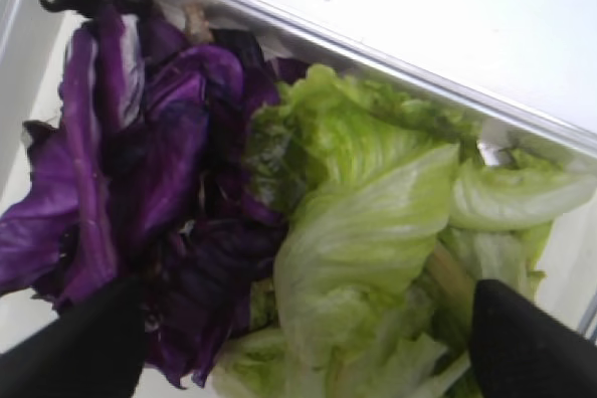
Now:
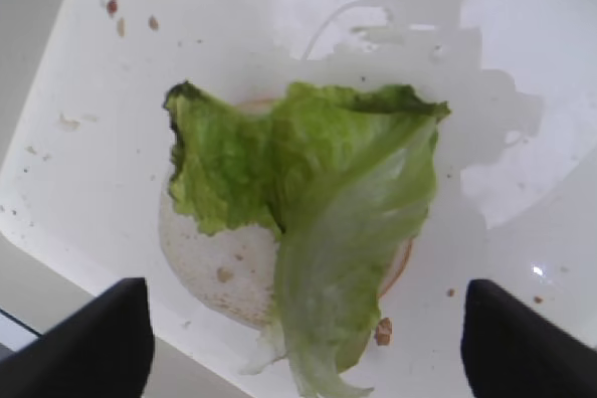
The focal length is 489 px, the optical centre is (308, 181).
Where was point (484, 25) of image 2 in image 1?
out of view
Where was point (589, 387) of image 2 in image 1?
on the gripper
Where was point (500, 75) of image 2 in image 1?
out of view
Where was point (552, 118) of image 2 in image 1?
out of view
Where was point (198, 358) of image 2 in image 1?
out of view
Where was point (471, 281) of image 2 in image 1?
on the gripper
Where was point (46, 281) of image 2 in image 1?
out of view
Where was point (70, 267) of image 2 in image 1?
out of view
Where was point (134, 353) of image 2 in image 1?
on the gripper
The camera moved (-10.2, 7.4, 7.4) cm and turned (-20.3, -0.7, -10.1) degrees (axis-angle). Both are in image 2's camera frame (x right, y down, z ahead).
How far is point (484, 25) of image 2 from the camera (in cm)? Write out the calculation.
In image 1: out of view, so can't triangulate
Estimated depth: about 15.0 cm
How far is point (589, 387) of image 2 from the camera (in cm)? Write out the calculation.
In image 1: it moves with the camera, so can't triangulate
Estimated depth: about 7.4 cm
